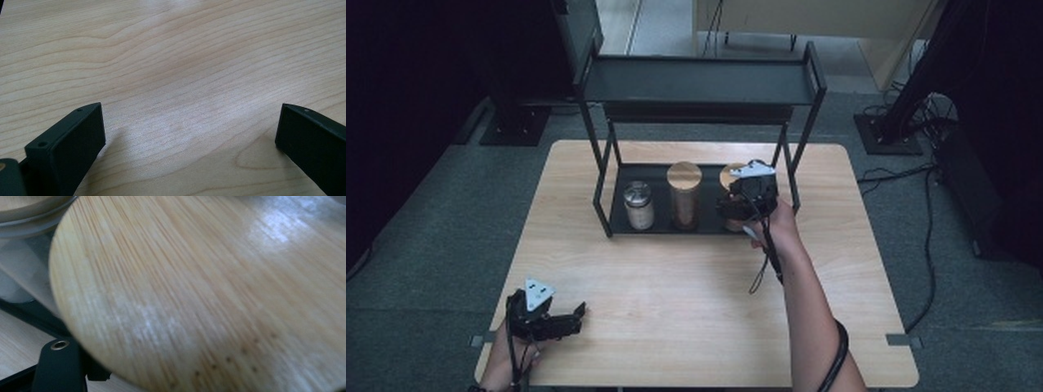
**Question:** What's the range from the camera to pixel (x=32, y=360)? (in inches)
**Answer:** 7.4 inches

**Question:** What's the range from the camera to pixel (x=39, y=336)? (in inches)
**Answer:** 8.0 inches

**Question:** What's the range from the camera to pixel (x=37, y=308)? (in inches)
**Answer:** 8.2 inches

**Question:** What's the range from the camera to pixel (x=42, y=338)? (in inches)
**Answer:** 7.9 inches

